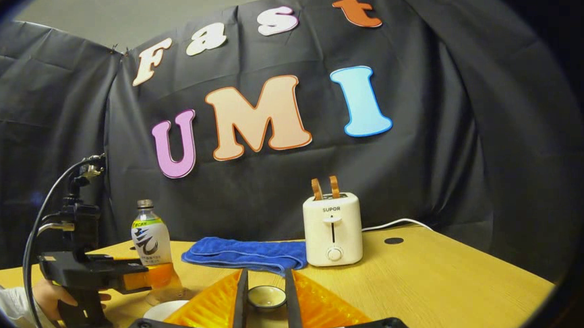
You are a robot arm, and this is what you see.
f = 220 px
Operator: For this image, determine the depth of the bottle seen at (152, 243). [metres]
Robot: 0.261 m
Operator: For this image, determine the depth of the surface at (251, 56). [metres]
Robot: 0.888 m
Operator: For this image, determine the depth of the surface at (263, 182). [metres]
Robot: 0.780 m
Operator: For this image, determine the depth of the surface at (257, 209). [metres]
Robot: 0.778 m
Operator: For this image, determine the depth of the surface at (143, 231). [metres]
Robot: 0.260 m
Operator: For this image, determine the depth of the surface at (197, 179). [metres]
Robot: 0.820 m
